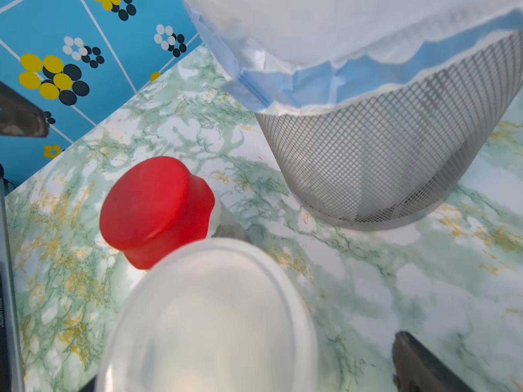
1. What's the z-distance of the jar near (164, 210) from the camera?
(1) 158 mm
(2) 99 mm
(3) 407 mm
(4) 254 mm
(1)
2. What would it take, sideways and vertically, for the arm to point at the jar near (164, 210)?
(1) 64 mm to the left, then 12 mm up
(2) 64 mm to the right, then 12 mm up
(1)
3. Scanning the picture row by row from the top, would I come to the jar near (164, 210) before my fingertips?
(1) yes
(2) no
(1)
